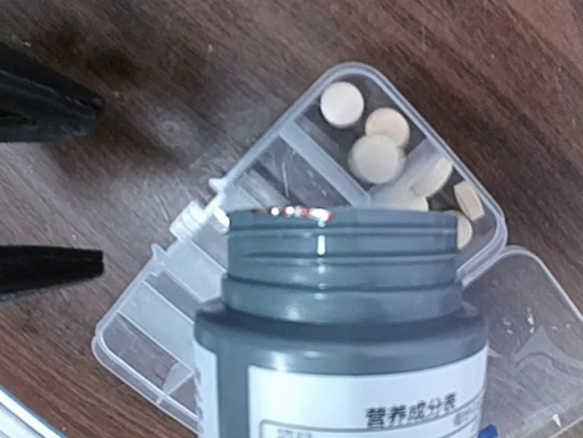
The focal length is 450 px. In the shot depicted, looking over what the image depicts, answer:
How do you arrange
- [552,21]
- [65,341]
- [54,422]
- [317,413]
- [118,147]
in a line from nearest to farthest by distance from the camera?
1. [317,413]
2. [552,21]
3. [118,147]
4. [65,341]
5. [54,422]

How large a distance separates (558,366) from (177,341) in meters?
0.143

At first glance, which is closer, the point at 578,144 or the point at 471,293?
the point at 578,144

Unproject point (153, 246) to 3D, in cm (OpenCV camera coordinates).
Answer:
(-4.5, 0.9, 14.2)

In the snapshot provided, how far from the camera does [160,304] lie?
5.77 inches

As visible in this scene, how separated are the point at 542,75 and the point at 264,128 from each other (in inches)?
3.18

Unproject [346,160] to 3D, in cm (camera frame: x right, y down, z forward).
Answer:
(1.5, -1.6, 12.3)

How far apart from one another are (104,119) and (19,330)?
0.351 ft

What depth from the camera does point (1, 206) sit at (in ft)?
0.474

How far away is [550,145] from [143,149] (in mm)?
122

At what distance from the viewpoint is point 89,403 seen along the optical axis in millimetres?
178

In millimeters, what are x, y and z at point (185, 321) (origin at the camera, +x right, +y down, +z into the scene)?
(-37, 35, 149)

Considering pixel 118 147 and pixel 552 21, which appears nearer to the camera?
pixel 552 21

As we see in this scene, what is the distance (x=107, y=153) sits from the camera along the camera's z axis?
0.132m

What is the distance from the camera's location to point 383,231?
0.190 ft

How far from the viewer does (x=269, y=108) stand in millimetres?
121

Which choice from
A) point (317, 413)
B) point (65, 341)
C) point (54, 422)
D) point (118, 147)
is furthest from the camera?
point (54, 422)

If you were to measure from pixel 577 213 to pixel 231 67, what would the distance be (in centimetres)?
11.4

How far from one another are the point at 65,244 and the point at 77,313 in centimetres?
2.9

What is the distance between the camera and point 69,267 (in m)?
0.086

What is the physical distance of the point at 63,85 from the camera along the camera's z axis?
0.298ft

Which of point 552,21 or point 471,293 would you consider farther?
point 471,293

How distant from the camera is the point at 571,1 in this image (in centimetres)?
9.8
